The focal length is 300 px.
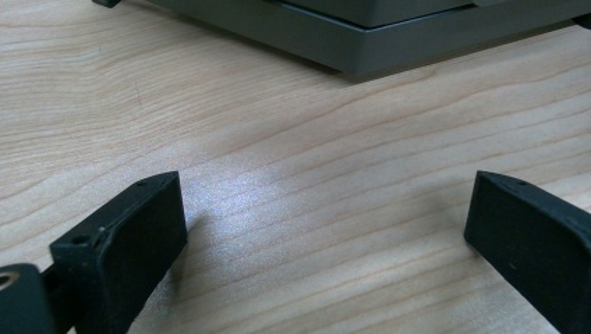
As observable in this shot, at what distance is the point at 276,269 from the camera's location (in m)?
0.12

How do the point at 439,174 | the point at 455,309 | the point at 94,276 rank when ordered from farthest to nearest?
the point at 439,174 → the point at 455,309 → the point at 94,276

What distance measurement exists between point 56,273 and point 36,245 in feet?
0.29

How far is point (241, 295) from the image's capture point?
115 millimetres

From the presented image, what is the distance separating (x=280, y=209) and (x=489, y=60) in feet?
0.47

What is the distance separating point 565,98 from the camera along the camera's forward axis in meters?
0.15

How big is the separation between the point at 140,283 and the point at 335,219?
78 millimetres

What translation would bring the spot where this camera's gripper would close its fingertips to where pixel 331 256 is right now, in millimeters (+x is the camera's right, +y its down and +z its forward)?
(5, 28, 7)

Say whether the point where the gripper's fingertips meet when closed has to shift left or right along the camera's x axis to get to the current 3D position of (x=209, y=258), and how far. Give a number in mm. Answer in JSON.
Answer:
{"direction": "left", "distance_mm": 44}

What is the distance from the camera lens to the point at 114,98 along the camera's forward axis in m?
0.16

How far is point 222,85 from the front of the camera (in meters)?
0.16

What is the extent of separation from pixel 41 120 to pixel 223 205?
0.366 feet

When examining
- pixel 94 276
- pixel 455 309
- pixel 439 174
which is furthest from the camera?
pixel 439 174

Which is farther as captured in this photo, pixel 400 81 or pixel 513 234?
pixel 400 81

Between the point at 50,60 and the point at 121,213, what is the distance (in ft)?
0.54

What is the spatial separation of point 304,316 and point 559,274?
78mm

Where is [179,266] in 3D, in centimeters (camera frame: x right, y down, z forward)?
(-4.6, 4.0, 12.0)

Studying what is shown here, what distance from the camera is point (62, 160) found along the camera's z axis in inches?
5.69

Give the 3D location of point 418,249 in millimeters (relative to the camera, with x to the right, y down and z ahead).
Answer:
(49, 33, 121)

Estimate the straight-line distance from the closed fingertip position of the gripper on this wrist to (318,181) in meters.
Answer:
0.02

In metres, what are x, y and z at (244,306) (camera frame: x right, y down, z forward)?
(-0.019, 0.052, 0.113)

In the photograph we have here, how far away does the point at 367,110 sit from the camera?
0.15 metres

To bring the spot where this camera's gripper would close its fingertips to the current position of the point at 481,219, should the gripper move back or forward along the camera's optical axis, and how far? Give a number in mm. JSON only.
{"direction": "back", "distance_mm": 23}

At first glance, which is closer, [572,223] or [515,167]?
[572,223]

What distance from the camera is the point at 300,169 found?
14.0cm

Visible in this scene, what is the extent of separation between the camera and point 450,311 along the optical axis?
0.11 m

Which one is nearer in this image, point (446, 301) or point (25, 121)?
point (446, 301)
